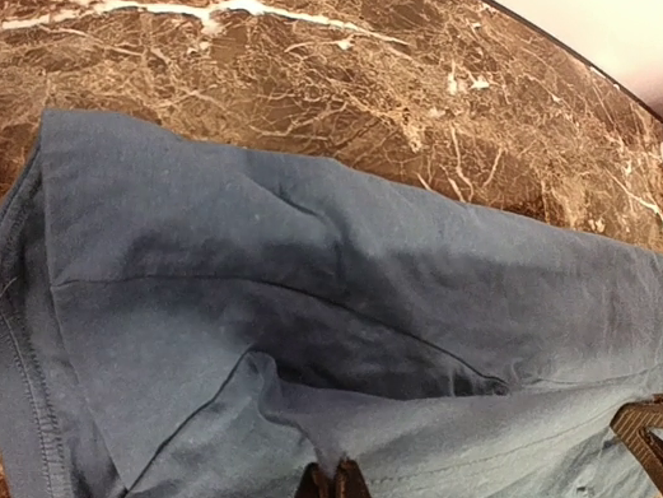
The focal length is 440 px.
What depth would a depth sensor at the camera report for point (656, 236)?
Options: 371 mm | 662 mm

371 mm

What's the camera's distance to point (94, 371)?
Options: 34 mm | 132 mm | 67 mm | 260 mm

132 mm

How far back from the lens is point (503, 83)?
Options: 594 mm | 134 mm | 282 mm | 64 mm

282 mm

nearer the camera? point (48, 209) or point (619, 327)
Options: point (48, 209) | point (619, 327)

point (48, 209)

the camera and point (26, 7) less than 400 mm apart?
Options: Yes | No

Yes

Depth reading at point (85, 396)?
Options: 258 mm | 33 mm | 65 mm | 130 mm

130 mm

